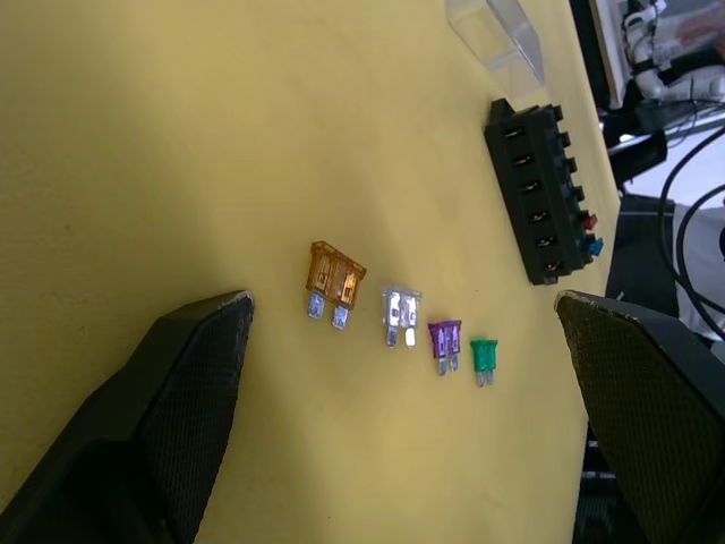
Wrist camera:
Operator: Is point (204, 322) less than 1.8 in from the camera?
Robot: no
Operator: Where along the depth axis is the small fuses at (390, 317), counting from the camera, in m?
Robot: roughly 0.136 m
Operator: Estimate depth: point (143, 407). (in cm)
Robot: roughly 5.8 cm
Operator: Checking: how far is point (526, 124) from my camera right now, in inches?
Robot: roughly 9.0 in
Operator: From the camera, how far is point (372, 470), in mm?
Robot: roughly 118 mm
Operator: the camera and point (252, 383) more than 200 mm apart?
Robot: no
